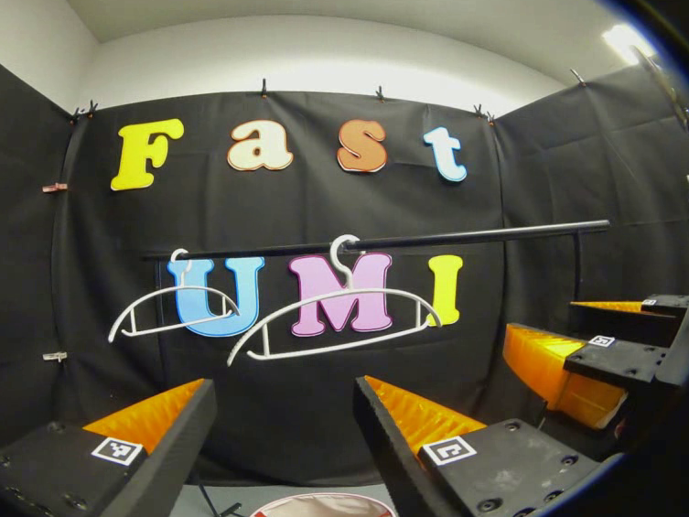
**Question:** Find the depth of the spot at pixel column 414, row 306.
**Answer:** 105 cm

**Question:** What's the as-the-crow-flies distance from the spot at pixel column 414, row 306 to the spot at pixel column 262, row 187?
**Answer:** 73 cm

**Question:** How far away from the viewer does the spot at pixel column 262, row 187 sit?
**Answer:** 97 cm

**Question:** From where this photo was taken, how far away is the spot at pixel column 201, row 176?
**Answer:** 91 cm

